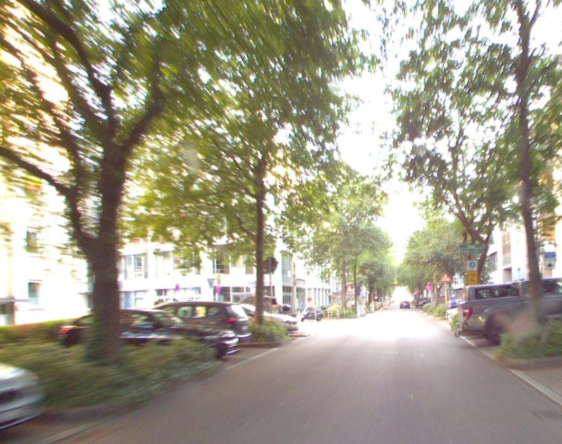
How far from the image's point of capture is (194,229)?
2139 centimetres

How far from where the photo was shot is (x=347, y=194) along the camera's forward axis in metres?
22.7

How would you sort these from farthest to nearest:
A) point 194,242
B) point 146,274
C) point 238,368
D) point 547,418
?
point 146,274
point 194,242
point 238,368
point 547,418

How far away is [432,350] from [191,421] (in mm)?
8931

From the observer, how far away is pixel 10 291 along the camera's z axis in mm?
28999

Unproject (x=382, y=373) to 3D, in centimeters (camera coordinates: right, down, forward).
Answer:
(206, 302, 993)

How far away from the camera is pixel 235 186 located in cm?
2020

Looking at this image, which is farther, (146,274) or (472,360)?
(146,274)

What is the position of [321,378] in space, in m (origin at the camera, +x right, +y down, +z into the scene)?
(0.82, 3.02, 9.88)

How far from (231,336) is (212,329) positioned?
563mm

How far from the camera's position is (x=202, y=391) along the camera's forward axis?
9.54m

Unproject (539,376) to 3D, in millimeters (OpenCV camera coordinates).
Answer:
(4811, 2787, 8558)

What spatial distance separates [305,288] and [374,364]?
161 ft

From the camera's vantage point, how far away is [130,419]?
7558mm

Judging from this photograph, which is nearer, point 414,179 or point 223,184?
point 414,179

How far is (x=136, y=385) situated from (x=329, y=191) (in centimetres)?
1482

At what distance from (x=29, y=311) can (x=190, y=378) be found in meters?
22.0

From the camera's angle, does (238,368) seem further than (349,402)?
Yes

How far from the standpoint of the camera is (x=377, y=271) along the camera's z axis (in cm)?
6990

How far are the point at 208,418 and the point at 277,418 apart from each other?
1.08 m

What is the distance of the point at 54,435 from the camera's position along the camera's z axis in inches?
275

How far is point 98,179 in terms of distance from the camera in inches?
389

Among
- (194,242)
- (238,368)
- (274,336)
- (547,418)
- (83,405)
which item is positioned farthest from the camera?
(194,242)
